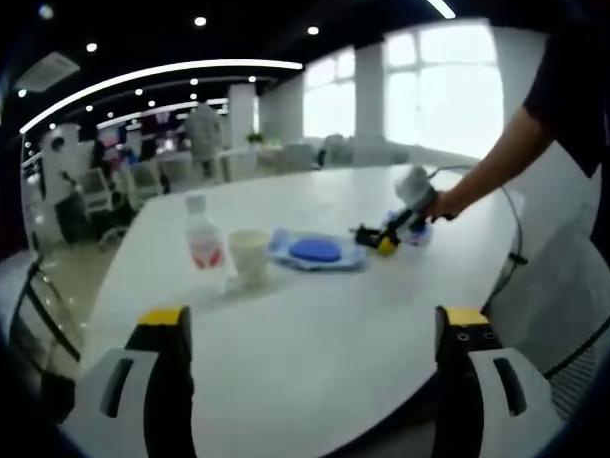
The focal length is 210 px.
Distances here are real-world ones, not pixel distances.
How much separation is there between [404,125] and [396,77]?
758 millimetres

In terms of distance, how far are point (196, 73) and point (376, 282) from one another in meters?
5.841

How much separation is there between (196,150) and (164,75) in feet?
11.069

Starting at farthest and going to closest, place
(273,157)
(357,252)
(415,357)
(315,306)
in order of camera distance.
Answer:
(273,157)
(357,252)
(315,306)
(415,357)

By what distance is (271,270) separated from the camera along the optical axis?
0.407m

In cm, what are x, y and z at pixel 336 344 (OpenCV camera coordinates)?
(4.1, 15.3, 25.0)

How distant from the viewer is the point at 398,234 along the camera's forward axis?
0.401m

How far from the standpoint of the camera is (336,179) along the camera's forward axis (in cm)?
114.0

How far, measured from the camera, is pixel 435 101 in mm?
1923

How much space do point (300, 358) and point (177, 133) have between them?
3.354 metres

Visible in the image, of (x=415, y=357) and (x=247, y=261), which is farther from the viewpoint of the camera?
(x=247, y=261)

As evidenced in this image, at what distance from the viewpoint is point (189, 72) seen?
3.558 meters

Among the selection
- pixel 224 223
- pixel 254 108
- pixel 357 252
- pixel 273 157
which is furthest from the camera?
pixel 254 108

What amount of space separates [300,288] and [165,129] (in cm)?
328.0

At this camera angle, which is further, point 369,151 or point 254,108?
point 254,108

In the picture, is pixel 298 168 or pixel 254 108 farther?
pixel 254 108

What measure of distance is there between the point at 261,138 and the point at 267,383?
3842mm

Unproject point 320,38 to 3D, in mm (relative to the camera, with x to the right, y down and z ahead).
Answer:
(281, -3727, 2915)

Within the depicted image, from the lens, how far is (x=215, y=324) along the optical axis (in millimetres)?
276

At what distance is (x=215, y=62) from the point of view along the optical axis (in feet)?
9.856

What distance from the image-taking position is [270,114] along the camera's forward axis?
223.35 inches

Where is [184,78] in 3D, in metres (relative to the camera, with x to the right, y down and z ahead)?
(-2.985, -3.628, 3.592)

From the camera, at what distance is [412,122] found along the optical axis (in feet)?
7.654
